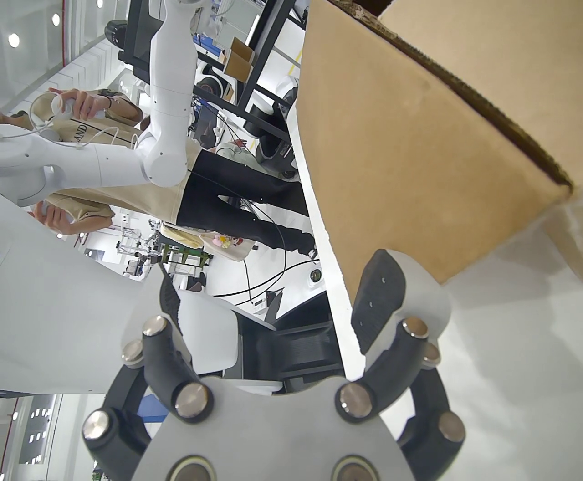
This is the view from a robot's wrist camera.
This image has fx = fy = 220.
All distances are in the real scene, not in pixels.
The segment joining the spot at (386,282) and the spot at (210,234) has a length of one hundred forty centimetres.
The spot at (263,198) has a depth from the camera of one hundred thirteen centimetres.
For the spot at (78,145) versus the spot at (59,314), closer to the camera is the spot at (59,314).
Straight-line distance, the spot at (263,198) to the spot at (78,145): seventy-nine centimetres.
Straight-line distance, the spot at (510,360) to the spot at (59,314): forty-seven centimetres.
Checking the spot at (210,234) against the spot at (313,332), the farther from the camera turns out to be the spot at (210,234).
Of the spot at (510,360) and the spot at (386,282), the one nearer the lens is the spot at (386,282).
